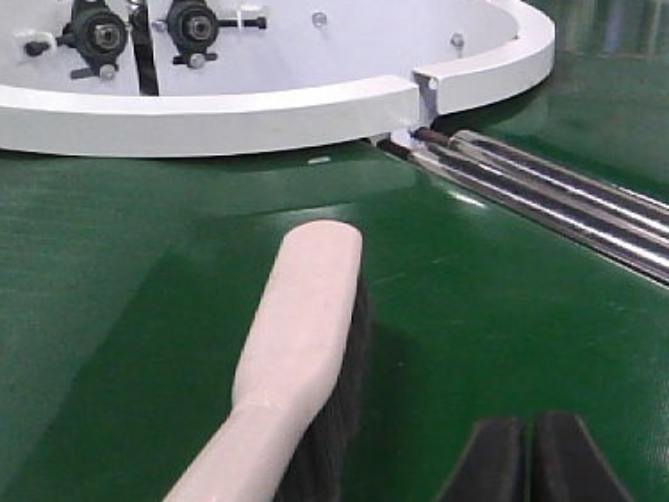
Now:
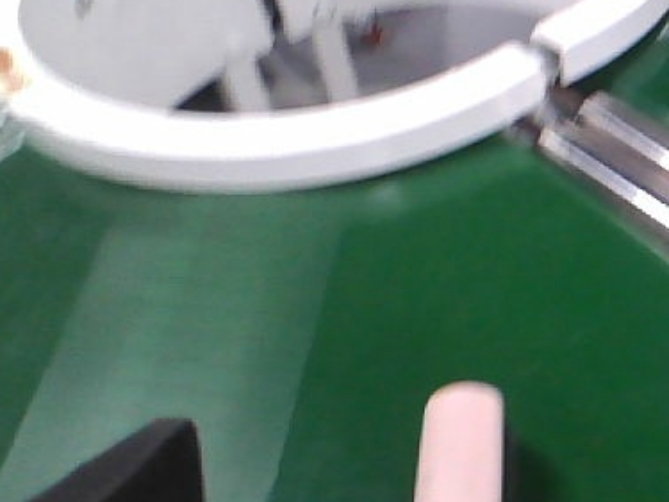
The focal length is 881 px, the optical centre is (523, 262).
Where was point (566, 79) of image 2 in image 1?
[439, 110]
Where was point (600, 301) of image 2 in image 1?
[463, 240]
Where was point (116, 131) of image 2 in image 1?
out of view
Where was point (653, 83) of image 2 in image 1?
[519, 128]
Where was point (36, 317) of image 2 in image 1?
out of view
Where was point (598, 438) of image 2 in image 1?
[456, 321]
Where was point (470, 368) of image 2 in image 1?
hidden
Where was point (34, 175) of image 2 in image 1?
out of view
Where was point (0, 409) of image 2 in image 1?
out of view
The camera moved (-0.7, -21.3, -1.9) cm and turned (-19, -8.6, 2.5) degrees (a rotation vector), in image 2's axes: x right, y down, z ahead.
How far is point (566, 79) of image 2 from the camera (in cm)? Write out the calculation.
Match in image 1: (439, 110)
Lens distortion: small
Corrected for the turn = (439, 110) rotated by (19, 8.6, -2.5) degrees = (556, -220)
Shift in y = -220 - 79 = -299 px
Pixels from centre = -220 - 262 = -482 px
Depth = (focal length * move down - pixels from centre * move ahead) / shift = (881 * (-21.3) - (-482) * (-1.9)) / (-299) = (-18765.3 - 915.8) / (-299) = -19681.1 / (-299) = 65.8 cm
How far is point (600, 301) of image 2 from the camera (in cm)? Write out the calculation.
Match in image 1: (463, 240)
Lens distortion: small
Corrected for the turn = (463, 240) rotated by (19, 8.6, -2.5) degrees = (589, -67)
Shift in y = -67 - 301 = -368 px
Pixels from centre = -67 - 262 = -329 px
Depth = (focal length * move down - pixels from centre * move ahead) / shift = (881 * (-21.3) - (-329) * (-1.9)) / (-368) = (-18765.3 - 625.1) / (-368) = -19390.4 / (-368) = 52.7 cm
